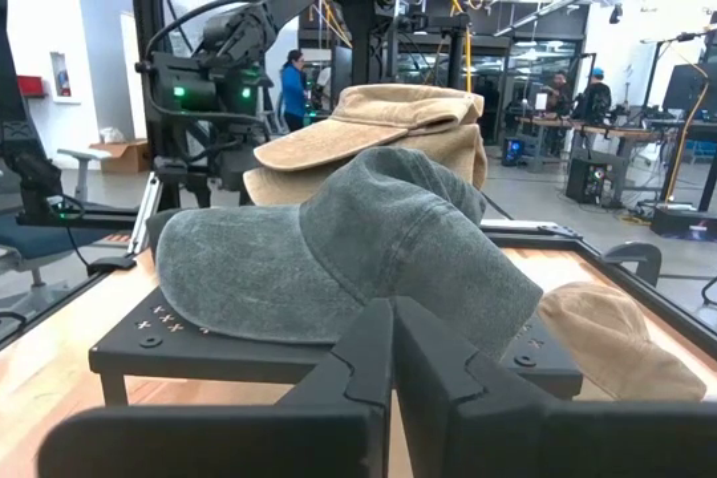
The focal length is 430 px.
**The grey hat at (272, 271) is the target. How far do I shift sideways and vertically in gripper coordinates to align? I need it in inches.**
Left: 2.0 in, down: 1.3 in.

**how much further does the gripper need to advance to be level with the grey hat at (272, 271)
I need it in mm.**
About 99 mm.

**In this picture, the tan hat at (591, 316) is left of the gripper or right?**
Right.

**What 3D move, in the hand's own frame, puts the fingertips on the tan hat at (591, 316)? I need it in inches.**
Right: 8.2 in, down: 5.8 in, forward: 9.8 in.

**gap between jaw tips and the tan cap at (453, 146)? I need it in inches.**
About 8.6 in.

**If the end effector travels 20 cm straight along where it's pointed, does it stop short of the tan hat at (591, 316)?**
Yes.

